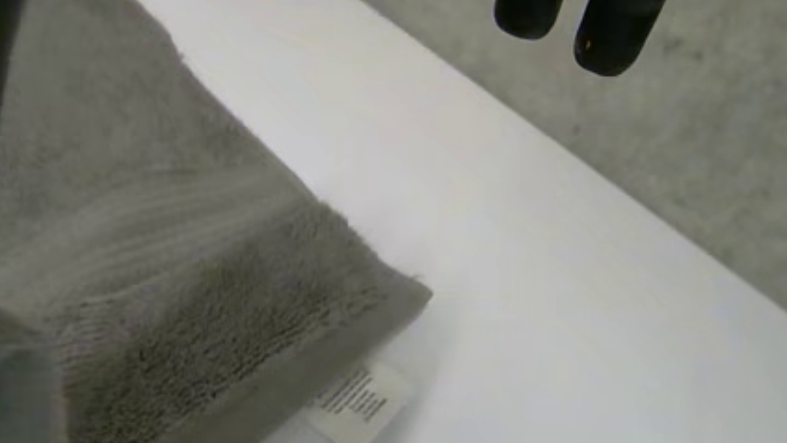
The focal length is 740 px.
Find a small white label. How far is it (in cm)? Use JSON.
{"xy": [360, 406], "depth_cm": 26.3}
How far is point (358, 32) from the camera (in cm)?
54.8
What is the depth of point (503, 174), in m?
0.479
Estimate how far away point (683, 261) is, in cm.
51.9
